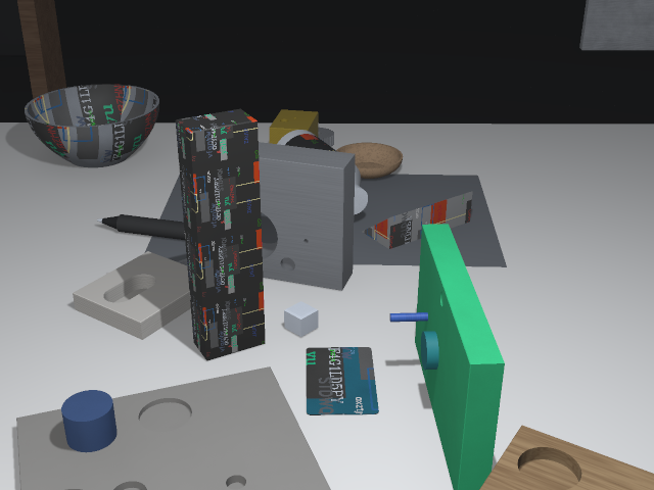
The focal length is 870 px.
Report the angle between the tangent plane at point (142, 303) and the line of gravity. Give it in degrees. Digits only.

90

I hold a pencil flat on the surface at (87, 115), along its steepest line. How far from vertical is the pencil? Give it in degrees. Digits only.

34

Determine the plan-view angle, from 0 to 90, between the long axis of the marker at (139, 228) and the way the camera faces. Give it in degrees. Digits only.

76

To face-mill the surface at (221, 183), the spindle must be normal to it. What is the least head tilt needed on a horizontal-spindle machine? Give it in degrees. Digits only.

0

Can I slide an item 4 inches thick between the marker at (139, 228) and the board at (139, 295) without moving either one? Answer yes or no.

no

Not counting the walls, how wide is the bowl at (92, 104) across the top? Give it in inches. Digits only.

6

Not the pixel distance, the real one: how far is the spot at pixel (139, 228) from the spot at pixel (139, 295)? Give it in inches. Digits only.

6

